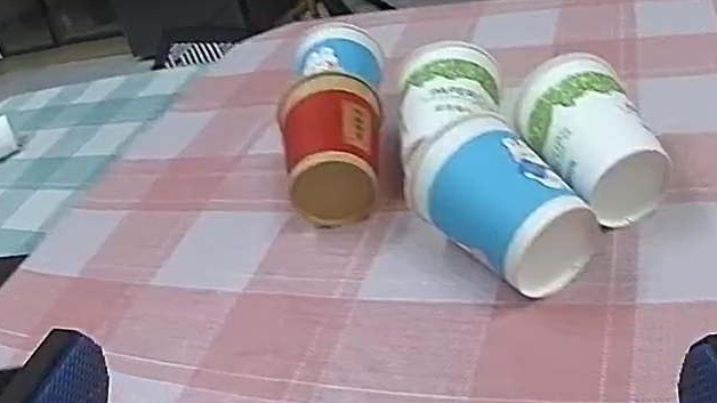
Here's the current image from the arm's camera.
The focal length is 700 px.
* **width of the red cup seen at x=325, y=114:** 6.1 cm
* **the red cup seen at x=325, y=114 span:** 10.5 cm
